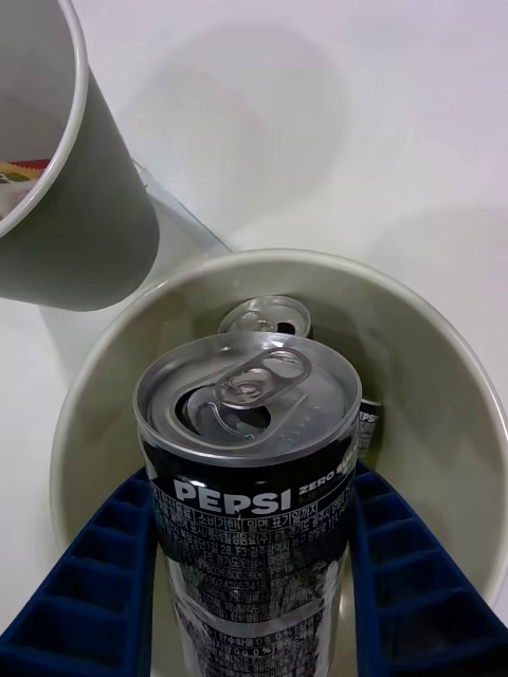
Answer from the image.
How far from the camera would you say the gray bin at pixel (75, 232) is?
10.6 inches
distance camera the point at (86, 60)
8.4 inches
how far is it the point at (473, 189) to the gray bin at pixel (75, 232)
15.0 inches
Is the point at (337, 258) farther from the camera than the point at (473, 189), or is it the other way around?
the point at (473, 189)
